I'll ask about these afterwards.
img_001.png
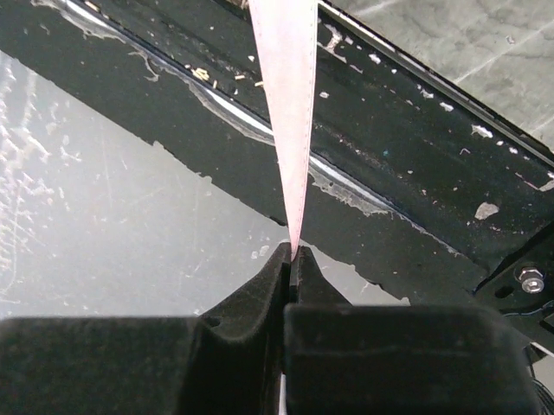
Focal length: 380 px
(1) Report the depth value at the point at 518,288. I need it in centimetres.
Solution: 19.2 centimetres
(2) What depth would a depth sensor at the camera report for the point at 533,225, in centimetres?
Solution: 17.7 centimetres
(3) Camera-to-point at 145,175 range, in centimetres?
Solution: 25.4 centimetres
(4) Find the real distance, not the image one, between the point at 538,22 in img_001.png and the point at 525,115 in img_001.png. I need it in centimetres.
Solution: 3.8 centimetres
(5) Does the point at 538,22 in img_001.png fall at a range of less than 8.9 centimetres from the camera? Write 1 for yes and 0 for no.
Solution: 0
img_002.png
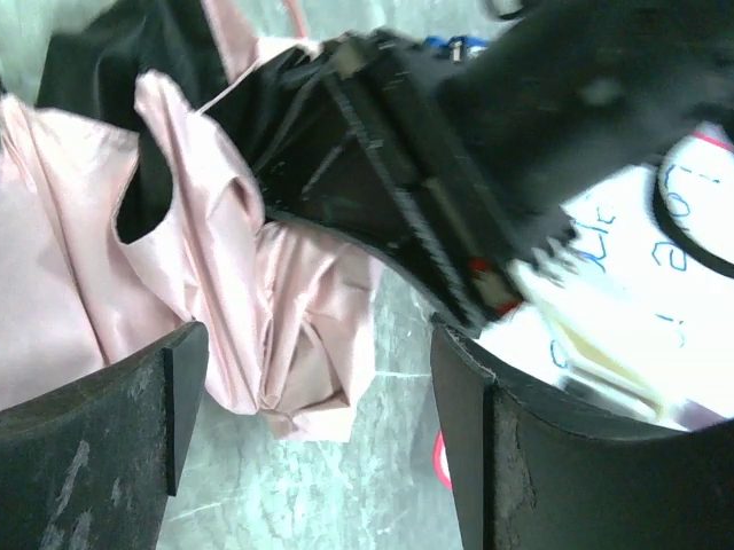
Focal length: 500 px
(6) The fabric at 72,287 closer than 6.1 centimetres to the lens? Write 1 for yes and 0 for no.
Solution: 0
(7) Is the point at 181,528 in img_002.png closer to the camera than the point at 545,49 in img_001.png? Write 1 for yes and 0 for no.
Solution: 0
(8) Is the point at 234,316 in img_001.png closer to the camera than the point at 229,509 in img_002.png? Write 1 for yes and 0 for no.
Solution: 1
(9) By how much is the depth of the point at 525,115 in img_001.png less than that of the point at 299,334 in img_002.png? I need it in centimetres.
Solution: 5.5 centimetres
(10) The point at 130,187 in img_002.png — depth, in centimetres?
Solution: 15.2 centimetres
